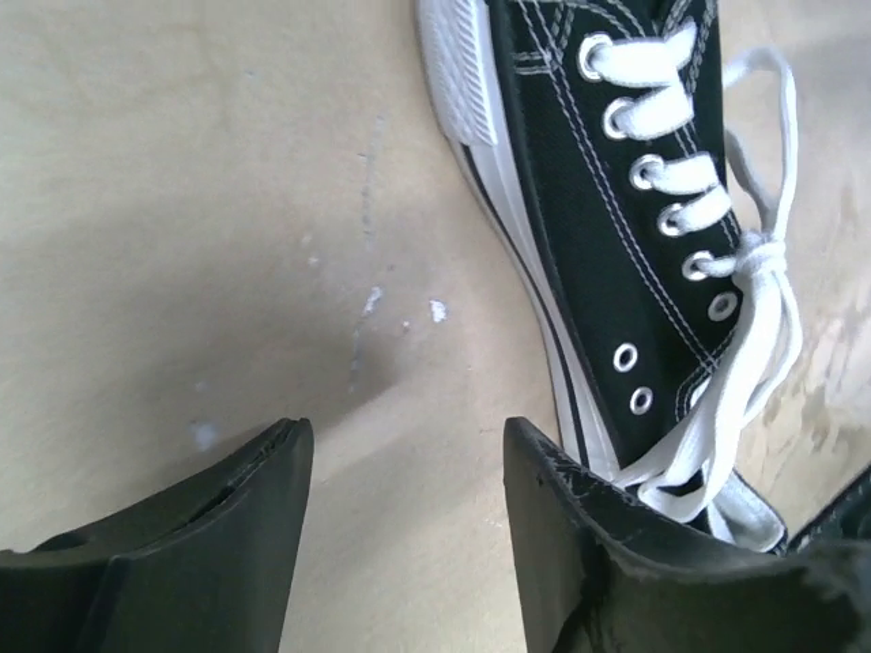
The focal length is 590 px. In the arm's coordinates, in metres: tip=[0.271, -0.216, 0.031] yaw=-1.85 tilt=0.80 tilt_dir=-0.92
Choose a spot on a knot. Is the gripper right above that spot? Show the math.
Knot: pixel (761, 252)
Going straight down, the gripper lands at: (368, 406)
Offset right in the image ≈ 0.092 m
Offset up in the image ≈ 0.044 m
Image right, in the arm's axes = (cos(yaw), sin(yaw)) = (cos(-1.85), sin(-1.85)) = (-0.276, -0.961)
Image up, in the arm's axes = (-sin(yaw), cos(yaw)) = (0.961, -0.276)
Move = offset right × image right + offset up × image up = 0.092 × (-0.276, -0.961) + 0.044 × (0.961, -0.276) = (0.017, -0.101) m
Goal = tip + move = (0.271, -0.216) + (0.017, -0.101) = (0.288, -0.317) m
Distance to move = √(0.017² + (-0.101)²) = 0.102 m
Lined up (within 0.02 m)? 0.102 ≥ 0.02, so no
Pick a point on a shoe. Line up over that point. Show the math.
Shoe: pixel (577, 91)
Going straight down, the gripper lands at: (368, 406)
Offset right in the image ≈ 0.035 m
Offset up in the image ≈ 0.082 m
Image right, in the arm's axes = (cos(yaw), sin(yaw)) = (cos(-1.85), sin(-1.85)) = (-0.276, -0.961)
Image up, in the arm's axes = (-sin(yaw), cos(yaw)) = (0.961, -0.276)
Move = offset right × image right + offset up × image up = 0.035 × (-0.276, -0.961) + 0.082 × (0.961, -0.276) = (0.069, -0.056) m
Goal = tip + move = (0.271, -0.216) + (0.069, -0.056) = (0.340, -0.272) m
Distance to move = √(0.069² + (-0.056)²) = 0.089 m
Lined up already (within 0.02 m)? 0.089 ≥ 0.02, so no
